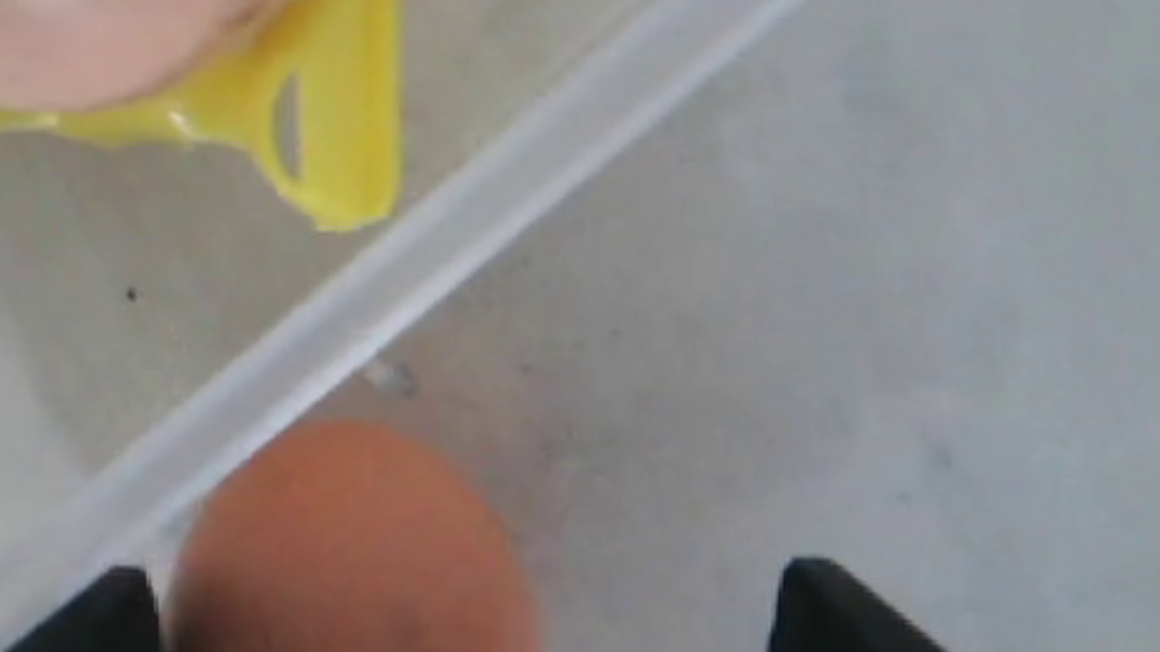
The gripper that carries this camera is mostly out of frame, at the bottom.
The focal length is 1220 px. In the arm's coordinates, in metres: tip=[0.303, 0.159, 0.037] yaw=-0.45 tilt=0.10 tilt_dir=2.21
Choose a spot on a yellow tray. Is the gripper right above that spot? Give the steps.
Yellow tray: pixel (330, 50)
Going straight down, the gripper lands at: (467, 643)
Gap right in the picture ≈ -0.014 m
Gap up in the picture ≈ 0.057 m
Picture right, in the arm's axes = (cos(yaw), sin(yaw)) = (cos(-0.45), sin(-0.45)) = (0.900, -0.435)
Picture up, in the arm's axes = (-sin(yaw), cos(yaw)) = (0.435, 0.900)
Move = gap right × picture right + gap up × picture up = -0.014 × (0.900, -0.435) + 0.057 × (0.435, 0.900) = (0.012, 0.057) m
Target = tip + move = (0.303, 0.159) + (0.012, 0.057) = (0.315, 0.216) m
Distance to move = √(0.012² + 0.057²) = 0.058 m
Lined up (within 0.02 m)? 0.058 ≥ 0.02, so no
